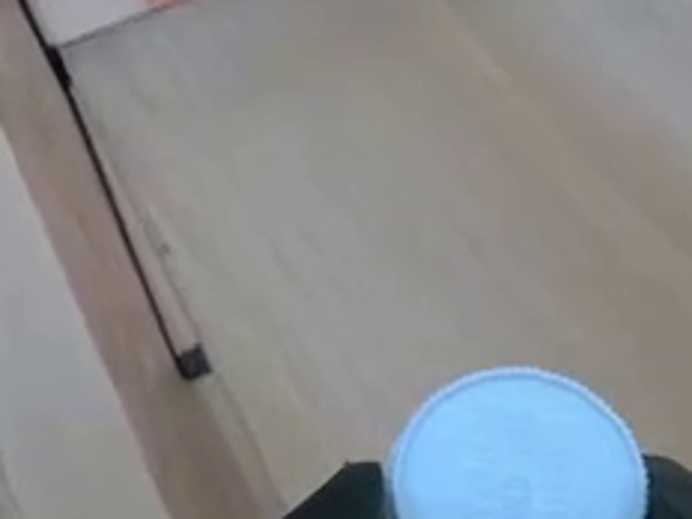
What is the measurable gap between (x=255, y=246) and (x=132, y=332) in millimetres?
179

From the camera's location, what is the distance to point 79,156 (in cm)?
40.7

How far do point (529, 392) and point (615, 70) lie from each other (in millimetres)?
127

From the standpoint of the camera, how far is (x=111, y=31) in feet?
0.75

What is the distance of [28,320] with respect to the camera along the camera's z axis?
36.3 cm

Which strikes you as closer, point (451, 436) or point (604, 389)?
point (451, 436)

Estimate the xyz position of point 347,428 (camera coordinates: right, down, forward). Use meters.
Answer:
(0.001, 0.029, 0.167)

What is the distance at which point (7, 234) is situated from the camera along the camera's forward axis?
38.8cm

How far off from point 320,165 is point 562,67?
0.191 feet

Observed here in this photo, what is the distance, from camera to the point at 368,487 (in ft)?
0.32

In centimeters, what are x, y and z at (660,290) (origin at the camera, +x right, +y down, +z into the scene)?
(5.9, 0.6, 17.8)

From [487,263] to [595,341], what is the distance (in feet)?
0.08

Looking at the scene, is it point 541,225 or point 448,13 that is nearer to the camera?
point 541,225

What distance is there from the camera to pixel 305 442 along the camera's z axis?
0.544 ft

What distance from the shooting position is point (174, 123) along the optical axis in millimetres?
211

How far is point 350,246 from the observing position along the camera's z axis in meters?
0.19

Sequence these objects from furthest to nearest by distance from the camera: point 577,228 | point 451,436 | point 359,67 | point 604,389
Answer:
point 359,67 > point 577,228 > point 604,389 > point 451,436

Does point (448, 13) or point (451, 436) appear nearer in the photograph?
point (451, 436)

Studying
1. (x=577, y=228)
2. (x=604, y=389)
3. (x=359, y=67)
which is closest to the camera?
(x=604, y=389)

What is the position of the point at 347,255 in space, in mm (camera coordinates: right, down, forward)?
(1, -1, 188)

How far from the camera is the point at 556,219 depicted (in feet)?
0.62

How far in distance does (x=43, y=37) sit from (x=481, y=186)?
0.31 metres

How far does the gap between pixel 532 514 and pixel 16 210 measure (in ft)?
1.11
